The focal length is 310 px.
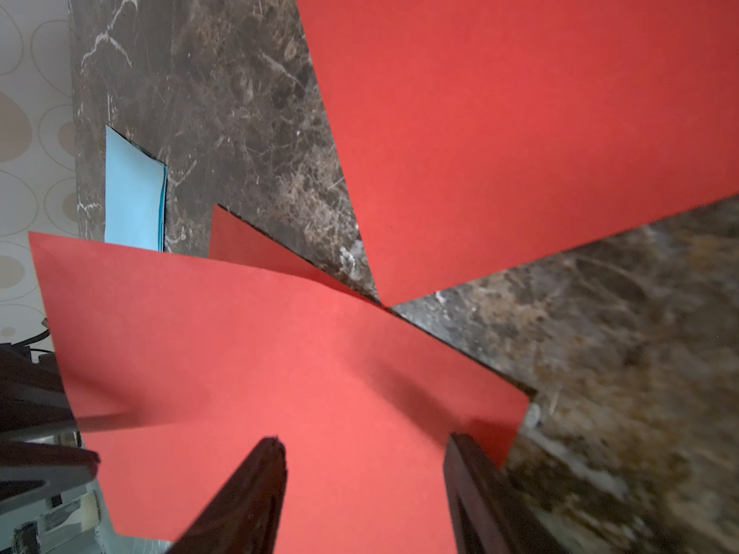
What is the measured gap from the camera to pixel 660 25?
63 mm

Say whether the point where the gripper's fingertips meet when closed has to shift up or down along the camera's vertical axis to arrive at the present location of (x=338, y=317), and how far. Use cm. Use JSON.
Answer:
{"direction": "up", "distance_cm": 3.5}

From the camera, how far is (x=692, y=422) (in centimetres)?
6.6

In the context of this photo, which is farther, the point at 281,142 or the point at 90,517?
the point at 90,517

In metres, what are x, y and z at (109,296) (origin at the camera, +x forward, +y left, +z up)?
(0.124, 0.106, -0.007)

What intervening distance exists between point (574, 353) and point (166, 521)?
219 millimetres

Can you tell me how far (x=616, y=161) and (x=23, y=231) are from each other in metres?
0.786

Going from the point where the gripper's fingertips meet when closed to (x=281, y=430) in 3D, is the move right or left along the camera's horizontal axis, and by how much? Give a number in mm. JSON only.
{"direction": "left", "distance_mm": 40}

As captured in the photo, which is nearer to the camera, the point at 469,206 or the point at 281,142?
the point at 469,206

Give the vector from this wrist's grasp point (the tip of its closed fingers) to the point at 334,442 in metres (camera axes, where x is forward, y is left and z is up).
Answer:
(0.035, 0.014, -0.014)

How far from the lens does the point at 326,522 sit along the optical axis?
0.135m

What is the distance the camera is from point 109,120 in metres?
0.331

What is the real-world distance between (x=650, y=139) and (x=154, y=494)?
0.798 ft

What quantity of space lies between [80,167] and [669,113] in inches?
25.52

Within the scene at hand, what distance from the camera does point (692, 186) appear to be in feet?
0.204

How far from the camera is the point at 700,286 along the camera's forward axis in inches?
2.49

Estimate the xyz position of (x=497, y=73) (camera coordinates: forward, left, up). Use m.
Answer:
(0.083, -0.034, 0.050)

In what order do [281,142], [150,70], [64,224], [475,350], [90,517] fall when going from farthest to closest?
[90,517] → [64,224] → [150,70] → [281,142] → [475,350]

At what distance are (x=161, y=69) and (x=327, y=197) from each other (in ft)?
0.666

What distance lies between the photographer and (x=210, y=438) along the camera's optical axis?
150 millimetres

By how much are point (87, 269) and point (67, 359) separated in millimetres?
37

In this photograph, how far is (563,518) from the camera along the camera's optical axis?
83 millimetres

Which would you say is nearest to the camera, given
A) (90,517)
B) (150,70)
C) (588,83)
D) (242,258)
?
(588,83)

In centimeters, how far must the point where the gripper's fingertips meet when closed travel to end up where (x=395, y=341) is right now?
3.3

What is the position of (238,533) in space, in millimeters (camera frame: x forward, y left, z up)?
(62, 27, -48)

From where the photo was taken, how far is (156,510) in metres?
0.170

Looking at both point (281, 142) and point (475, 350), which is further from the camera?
point (281, 142)
